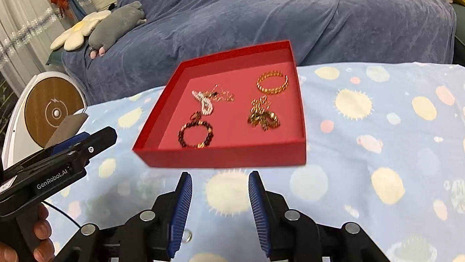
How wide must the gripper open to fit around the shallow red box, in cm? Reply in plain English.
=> Around 25.2cm, I'd say.
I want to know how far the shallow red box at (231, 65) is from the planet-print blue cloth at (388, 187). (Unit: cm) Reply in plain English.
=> 36.1cm
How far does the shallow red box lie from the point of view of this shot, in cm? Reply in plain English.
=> Depth: 41.9cm.
